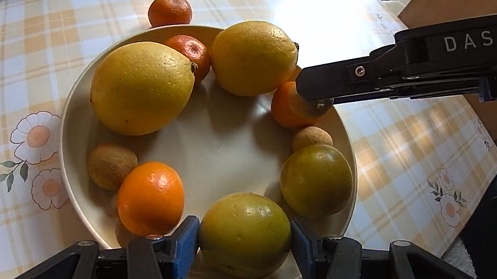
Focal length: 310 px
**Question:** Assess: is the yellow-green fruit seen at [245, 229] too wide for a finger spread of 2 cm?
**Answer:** yes

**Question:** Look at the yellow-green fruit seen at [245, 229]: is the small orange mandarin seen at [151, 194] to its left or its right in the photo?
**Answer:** left

